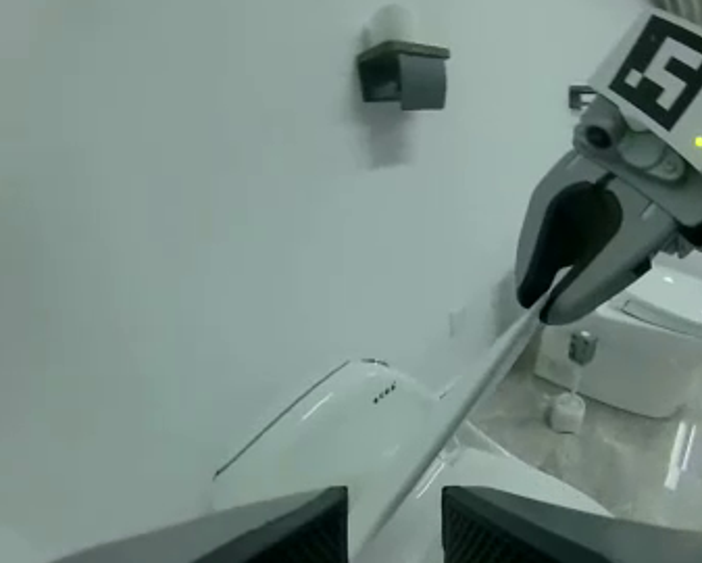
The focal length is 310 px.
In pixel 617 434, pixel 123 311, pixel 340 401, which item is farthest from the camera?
pixel 617 434

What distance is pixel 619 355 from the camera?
77.6cm

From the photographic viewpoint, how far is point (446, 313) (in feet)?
3.124

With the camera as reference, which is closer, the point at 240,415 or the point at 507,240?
the point at 240,415

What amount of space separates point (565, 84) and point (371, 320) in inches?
52.66

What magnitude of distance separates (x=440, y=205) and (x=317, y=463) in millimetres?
709

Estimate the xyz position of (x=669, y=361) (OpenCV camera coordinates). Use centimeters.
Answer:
(96.6, 20.6, 65.3)

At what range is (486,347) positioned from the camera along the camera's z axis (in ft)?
3.766

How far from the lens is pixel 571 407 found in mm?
818

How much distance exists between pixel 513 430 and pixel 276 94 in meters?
1.147

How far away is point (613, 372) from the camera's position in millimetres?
814

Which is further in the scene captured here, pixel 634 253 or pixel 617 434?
pixel 617 434

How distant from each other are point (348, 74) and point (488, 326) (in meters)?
0.943

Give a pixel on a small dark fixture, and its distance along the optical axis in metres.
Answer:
[405, 74], 0.568 metres

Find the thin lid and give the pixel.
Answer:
[459,405]

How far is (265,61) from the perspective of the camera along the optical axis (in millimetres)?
532

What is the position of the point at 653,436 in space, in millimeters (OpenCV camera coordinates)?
(1005, 485, 680)

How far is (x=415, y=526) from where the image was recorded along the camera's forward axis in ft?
1.145

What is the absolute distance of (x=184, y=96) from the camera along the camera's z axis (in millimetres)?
479
